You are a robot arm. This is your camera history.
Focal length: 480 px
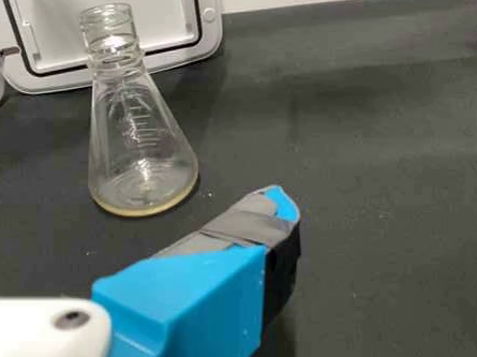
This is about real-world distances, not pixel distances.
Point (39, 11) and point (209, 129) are 25.2 cm apart.
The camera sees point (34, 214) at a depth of 34.5 cm.
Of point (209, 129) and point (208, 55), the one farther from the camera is point (208, 55).
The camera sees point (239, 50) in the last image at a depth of 61.6 cm.
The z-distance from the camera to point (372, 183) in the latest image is 33.8 cm.
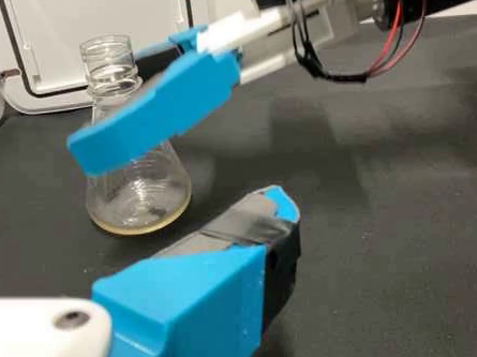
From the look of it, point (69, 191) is 40.9 cm from the camera.
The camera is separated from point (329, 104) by 51.8 cm.
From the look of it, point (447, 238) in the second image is 31.7 cm from the camera.
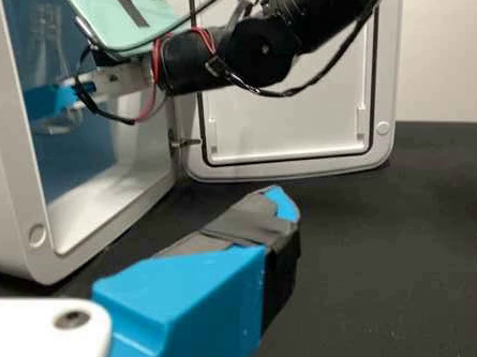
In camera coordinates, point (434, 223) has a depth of 48.7 cm.
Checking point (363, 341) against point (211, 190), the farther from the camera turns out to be point (211, 190).
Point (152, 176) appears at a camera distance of 57.4 cm.
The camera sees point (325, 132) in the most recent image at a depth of 60.8 cm.
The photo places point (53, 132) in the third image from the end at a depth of 46.4 cm.
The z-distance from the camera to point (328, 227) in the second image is 33.5 cm.
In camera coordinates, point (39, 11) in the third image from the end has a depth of 51.3 cm.
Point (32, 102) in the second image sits 56.0 cm from the camera.
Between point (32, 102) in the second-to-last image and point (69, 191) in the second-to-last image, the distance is 20.9 cm.
